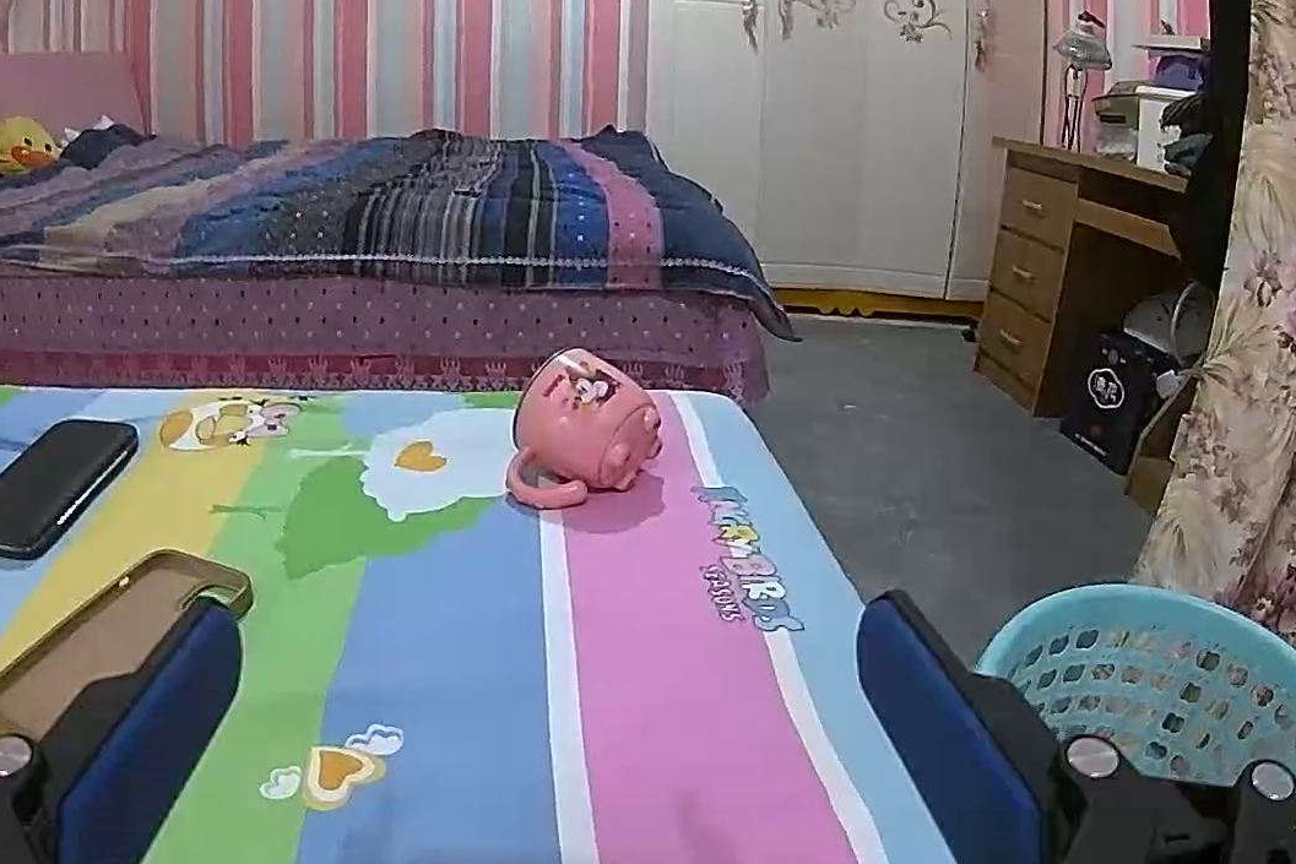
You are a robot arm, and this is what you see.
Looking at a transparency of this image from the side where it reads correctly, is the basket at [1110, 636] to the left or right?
right
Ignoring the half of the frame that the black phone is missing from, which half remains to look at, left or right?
left
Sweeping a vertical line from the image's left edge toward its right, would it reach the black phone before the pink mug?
yes
